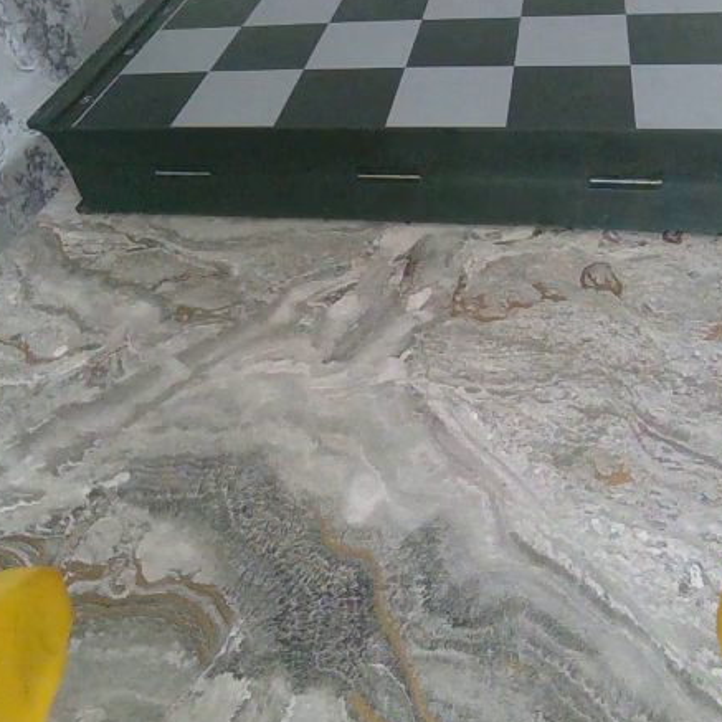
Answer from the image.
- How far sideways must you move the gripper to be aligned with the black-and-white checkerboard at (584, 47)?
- right: 71 mm
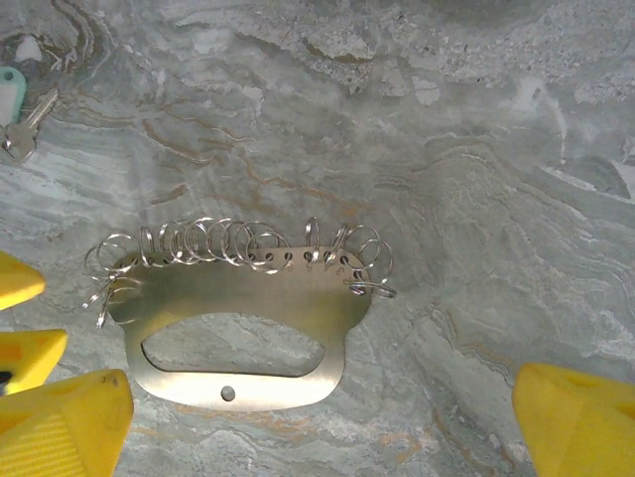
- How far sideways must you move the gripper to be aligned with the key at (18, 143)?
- left: 193 mm
